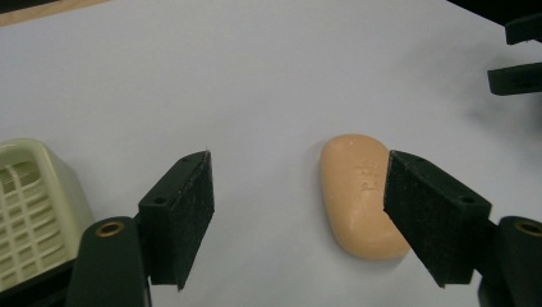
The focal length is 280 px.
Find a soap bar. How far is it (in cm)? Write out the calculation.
Location: (354, 156)
Endpoints: (346, 134), (374, 259)
Size in pixels = sqrt((374 - 346)**2 + (259 - 134)**2) = 128 px
Real size ~ 8.8 cm
Depth = focal length * real size / size in pixels = 280 * 8.8 / 128 = 19.2 cm
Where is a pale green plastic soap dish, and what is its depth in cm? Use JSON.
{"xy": [46, 215], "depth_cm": 16.2}
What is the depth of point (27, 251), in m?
0.150
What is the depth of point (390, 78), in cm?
28.1
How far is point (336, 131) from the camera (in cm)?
23.5
